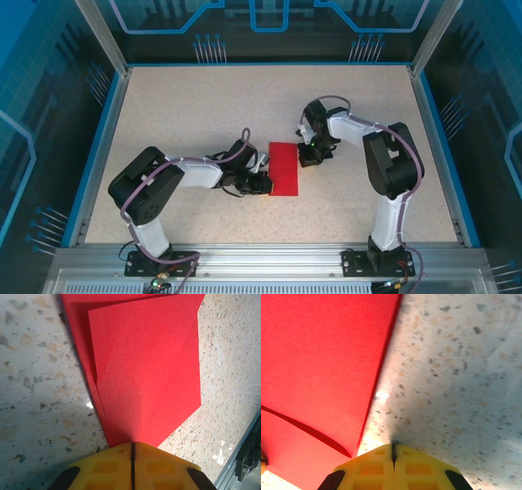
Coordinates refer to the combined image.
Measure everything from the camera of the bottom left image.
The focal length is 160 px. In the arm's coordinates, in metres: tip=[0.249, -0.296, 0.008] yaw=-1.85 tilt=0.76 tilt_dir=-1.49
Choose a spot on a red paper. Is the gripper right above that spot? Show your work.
Red paper: pixel (147, 367)
Going straight down, the gripper lands at: (130, 448)
Error right in the picture ≈ 0.011 m
Error up in the picture ≈ 0.047 m
Picture right, in the arm's axes = (cos(yaw), sin(yaw)) = (cos(-1.85), sin(-1.85)) = (-0.276, -0.961)
Picture up, in the arm's axes = (-sin(yaw), cos(yaw)) = (0.961, -0.276)
Move = error right × picture right + error up × picture up = 0.011 × (-0.276, -0.961) + 0.047 × (0.961, -0.276) = (0.042, -0.024) m
Goal = tip + move = (0.249, -0.296) + (0.042, -0.024) = (0.291, -0.320) m
Length of the move = √(0.042² + (-0.024)²) = 0.048 m
Lined up (within 0.02 m)? 0.048 ≥ 0.02, so no
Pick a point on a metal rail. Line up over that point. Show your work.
Metal rail: pixel (231, 468)
Going straight down, the gripper lands at: (130, 448)
Error right in the picture ≈ 0.227 m
Error up in the picture ≈ -0.137 m
Picture right, in the arm's axes = (cos(yaw), sin(yaw)) = (cos(-1.85), sin(-1.85)) = (-0.276, -0.961)
Picture up, in the arm's axes = (-sin(yaw), cos(yaw)) = (0.961, -0.276)
Move = error right × picture right + error up × picture up = 0.227 × (-0.276, -0.961) + (-0.137) × (0.961, -0.276) = (-0.194, -0.180) m
Goal = tip + move = (0.249, -0.296) + (-0.194, -0.180) = (0.055, -0.476) m
Length of the move = √((-0.194)² + (-0.180)²) = 0.265 m
Lined up to begin with (within 0.02 m)? 0.265 ≥ 0.02, so no
